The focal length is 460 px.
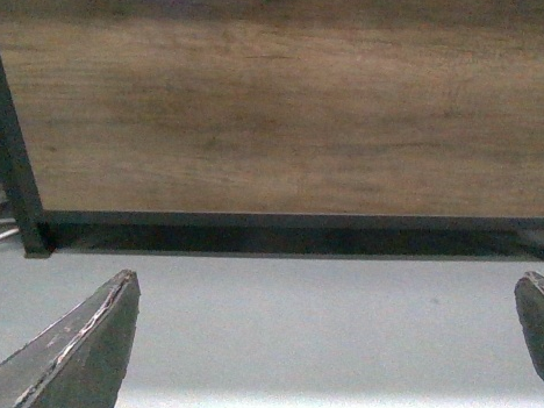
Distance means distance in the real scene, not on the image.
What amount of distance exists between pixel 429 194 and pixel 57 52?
0.64m

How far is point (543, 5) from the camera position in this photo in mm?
615

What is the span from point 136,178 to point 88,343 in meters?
0.75

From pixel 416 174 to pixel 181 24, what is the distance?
442 millimetres

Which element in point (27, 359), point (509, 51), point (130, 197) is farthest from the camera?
point (130, 197)

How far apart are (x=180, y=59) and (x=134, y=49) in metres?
0.07

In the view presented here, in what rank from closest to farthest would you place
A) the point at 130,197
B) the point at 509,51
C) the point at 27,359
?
1. the point at 27,359
2. the point at 509,51
3. the point at 130,197

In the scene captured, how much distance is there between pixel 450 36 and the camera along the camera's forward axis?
641mm

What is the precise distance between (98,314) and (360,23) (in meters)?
0.64

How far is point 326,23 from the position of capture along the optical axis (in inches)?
25.17

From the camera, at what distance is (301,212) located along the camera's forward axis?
0.82 metres

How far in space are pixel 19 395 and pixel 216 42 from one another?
0.65m

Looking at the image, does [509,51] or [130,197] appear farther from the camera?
[130,197]

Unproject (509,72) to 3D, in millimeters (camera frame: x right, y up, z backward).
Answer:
(354, 195, -666)

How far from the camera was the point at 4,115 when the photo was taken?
745 millimetres

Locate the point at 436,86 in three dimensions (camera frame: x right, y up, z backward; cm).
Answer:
(24.8, 17.7, -68.3)

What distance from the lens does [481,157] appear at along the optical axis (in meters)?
0.75

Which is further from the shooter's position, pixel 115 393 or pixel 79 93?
pixel 79 93

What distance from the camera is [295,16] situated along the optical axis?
0.64m

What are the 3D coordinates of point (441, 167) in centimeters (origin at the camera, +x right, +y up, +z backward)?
(28.2, 6.0, -76.2)

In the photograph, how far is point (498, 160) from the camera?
29.55 inches

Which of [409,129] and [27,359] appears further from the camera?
[409,129]

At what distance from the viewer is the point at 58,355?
74 mm
